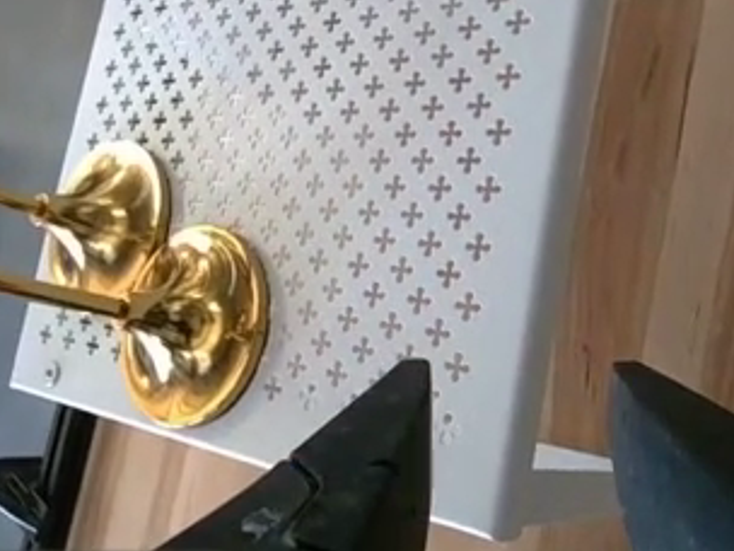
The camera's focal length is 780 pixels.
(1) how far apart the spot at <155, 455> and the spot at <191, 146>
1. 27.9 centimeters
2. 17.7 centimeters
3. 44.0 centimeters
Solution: 1.
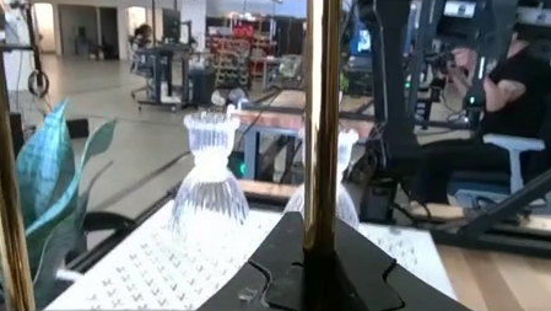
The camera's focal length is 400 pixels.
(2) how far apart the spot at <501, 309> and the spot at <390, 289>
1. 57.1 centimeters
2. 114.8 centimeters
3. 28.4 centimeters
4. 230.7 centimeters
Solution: 1.
